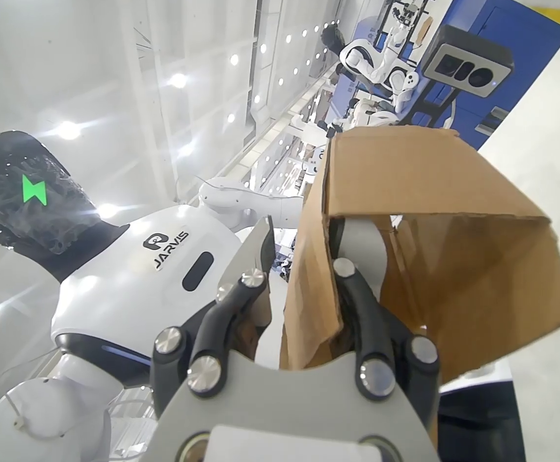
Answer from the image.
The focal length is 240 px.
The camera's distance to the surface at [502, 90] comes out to 67 cm.
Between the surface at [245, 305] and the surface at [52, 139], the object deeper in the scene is the surface at [52, 139].
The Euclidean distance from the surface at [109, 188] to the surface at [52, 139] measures 96 cm.
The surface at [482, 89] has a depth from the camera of 19 cm.
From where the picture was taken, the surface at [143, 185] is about 387 cm away.
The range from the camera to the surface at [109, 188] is 343 cm.
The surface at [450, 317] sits 15 cm from the camera.
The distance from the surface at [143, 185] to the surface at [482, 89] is 446 cm.
